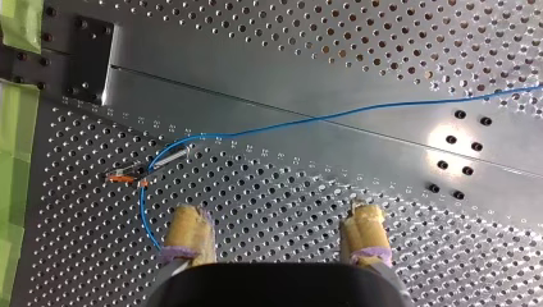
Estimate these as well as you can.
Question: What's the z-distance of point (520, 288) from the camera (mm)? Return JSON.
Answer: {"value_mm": 475}

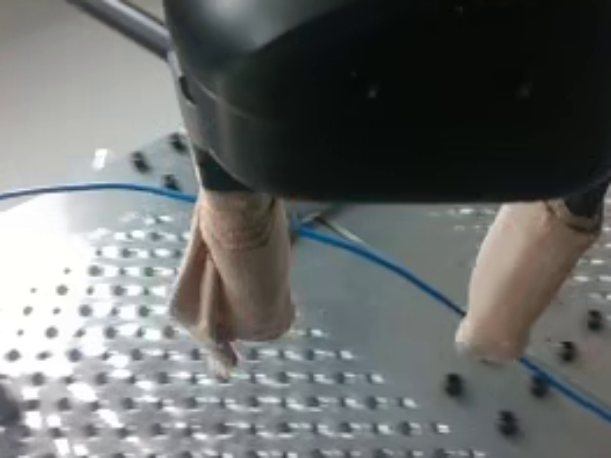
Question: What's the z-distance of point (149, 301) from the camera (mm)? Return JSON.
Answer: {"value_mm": 372}

